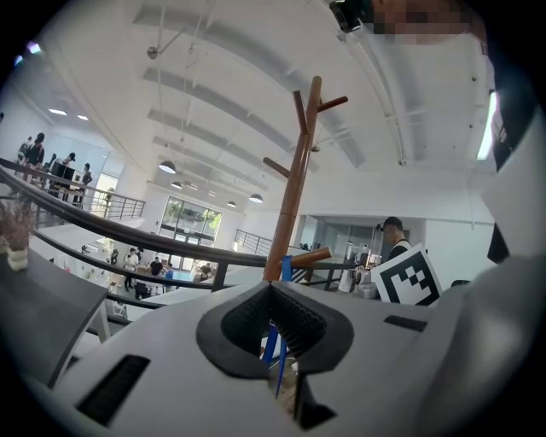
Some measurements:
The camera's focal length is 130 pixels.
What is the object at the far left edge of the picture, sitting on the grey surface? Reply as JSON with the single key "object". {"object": "a plant in a pale pot or vase"}
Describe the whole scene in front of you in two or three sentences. Your gripper is in the foreground, facing a brown wooden stand with short pegs branching off it. Behind it is a dark railing overlooking a bright, white-walled, high-ceilinged space where several people are standing or working. A person in a dark cap is off to the right, near a white board with a black-and-white square marker.
What's the range from the camera to the peg at (308, 255)? roughly 0.19 m
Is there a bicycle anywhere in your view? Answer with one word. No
Along the viewing direction, how far away is pixel (182, 195)? roughly 5.65 m
